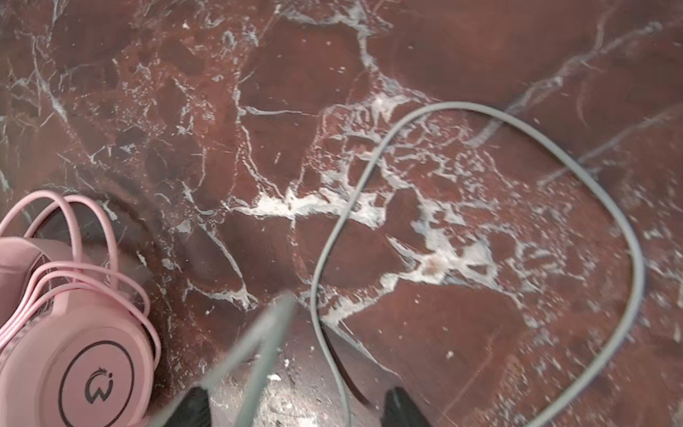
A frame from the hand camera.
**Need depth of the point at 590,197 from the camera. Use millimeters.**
216

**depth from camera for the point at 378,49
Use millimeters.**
249

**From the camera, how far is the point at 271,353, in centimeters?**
25.7

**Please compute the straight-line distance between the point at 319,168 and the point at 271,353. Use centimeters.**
12.5

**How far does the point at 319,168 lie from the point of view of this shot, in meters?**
0.256

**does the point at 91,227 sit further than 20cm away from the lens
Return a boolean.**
True

